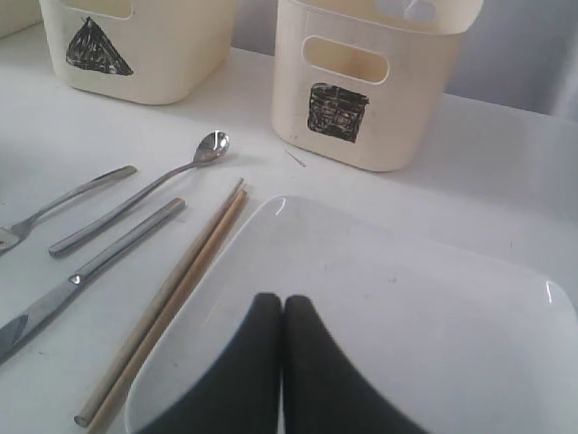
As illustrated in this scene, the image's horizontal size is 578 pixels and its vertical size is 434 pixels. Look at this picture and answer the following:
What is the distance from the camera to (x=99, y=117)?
0.51 m

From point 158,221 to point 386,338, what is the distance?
0.630 ft

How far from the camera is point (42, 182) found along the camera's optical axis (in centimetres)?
41.2

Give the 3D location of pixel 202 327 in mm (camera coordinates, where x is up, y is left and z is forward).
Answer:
(-69, 54, 315)

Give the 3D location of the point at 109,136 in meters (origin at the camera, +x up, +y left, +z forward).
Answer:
(0.079, 0.177, 0.485)

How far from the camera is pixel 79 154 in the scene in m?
0.45

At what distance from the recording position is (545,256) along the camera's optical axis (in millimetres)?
424

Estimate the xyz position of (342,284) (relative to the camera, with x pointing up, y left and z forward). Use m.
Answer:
(-0.049, -0.039, 0.363)

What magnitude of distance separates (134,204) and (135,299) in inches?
4.07

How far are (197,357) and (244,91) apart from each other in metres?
0.40

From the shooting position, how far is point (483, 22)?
2.201 ft

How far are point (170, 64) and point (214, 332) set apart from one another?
321 millimetres

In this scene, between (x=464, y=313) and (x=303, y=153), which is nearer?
(x=464, y=313)

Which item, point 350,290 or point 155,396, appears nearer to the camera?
point 155,396

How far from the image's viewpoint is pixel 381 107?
1.461ft

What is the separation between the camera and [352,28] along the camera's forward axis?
1.320 feet

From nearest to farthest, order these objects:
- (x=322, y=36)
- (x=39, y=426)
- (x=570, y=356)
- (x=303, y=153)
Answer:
1. (x=39, y=426)
2. (x=570, y=356)
3. (x=322, y=36)
4. (x=303, y=153)

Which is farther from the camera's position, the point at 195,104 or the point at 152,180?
the point at 195,104

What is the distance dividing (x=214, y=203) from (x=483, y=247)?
0.23 m

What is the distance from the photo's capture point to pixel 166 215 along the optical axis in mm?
395

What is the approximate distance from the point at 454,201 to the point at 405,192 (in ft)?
0.15

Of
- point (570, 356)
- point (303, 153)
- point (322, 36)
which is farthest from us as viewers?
point (303, 153)

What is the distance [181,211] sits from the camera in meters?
0.41
